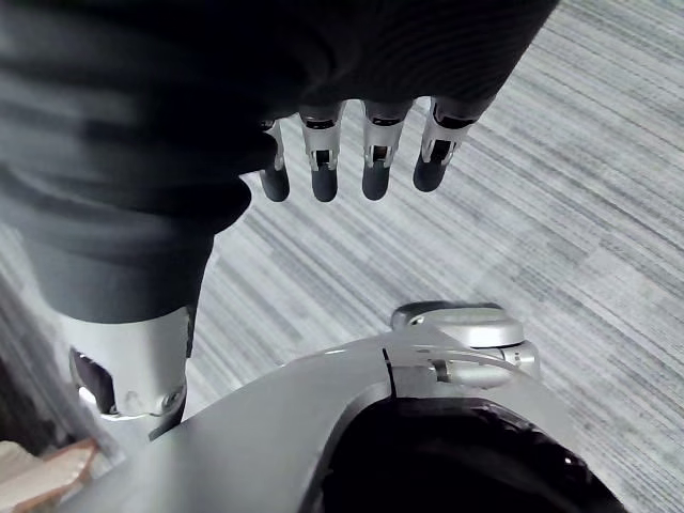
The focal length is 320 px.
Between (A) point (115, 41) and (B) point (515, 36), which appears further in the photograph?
(B) point (515, 36)

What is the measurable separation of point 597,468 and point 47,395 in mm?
1313

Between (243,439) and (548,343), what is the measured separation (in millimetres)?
558

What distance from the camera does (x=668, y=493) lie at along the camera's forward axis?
1.505 ft

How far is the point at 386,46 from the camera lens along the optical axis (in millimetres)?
66

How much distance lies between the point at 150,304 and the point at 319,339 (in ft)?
1.963

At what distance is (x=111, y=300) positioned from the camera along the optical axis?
71mm

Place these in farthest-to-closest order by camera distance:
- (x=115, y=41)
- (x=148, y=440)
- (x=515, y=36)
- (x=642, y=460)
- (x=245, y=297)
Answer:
(x=245, y=297) > (x=642, y=460) > (x=148, y=440) > (x=515, y=36) > (x=115, y=41)

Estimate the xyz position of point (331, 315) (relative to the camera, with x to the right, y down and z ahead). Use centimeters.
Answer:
(-0.4, 9.4, 65.0)

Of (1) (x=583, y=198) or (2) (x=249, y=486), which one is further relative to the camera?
(1) (x=583, y=198)

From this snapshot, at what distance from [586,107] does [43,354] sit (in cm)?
142.6

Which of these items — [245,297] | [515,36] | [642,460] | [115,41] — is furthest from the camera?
[245,297]

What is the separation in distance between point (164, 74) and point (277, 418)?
0.324ft

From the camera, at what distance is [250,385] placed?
12.4 centimetres

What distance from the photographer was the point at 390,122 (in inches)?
5.79

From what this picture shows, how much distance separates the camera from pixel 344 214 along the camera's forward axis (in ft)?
2.133

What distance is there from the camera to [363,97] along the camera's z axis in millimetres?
87

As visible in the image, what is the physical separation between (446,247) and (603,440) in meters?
0.379

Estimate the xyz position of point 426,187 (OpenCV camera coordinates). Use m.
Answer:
(0.050, -0.044, 0.172)

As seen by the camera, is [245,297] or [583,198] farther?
[245,297]

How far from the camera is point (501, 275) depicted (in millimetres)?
541

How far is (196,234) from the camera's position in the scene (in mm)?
64

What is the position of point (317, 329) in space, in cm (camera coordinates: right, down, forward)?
(-3.2, 12.4, 66.0)
